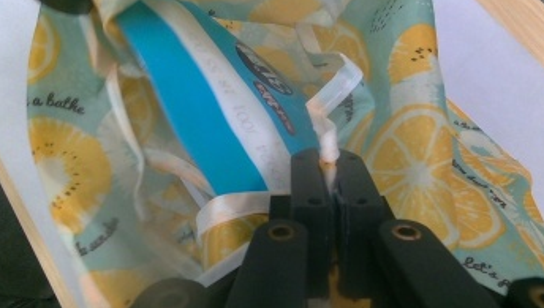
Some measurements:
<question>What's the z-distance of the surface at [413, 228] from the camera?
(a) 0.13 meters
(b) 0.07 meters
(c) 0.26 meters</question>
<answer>b</answer>
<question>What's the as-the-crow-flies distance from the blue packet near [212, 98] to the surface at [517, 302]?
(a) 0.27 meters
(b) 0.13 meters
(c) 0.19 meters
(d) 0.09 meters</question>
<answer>d</answer>
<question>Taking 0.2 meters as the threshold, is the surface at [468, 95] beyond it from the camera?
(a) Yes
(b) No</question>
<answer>a</answer>
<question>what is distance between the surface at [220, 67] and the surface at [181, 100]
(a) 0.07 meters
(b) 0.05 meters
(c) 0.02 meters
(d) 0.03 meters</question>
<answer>c</answer>
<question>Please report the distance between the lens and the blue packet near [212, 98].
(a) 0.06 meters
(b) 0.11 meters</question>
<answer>b</answer>
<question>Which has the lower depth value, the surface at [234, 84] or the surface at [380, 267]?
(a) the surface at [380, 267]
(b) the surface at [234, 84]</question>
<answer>a</answer>
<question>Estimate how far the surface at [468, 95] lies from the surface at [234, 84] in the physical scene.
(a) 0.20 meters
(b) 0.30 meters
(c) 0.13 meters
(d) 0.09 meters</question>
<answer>b</answer>
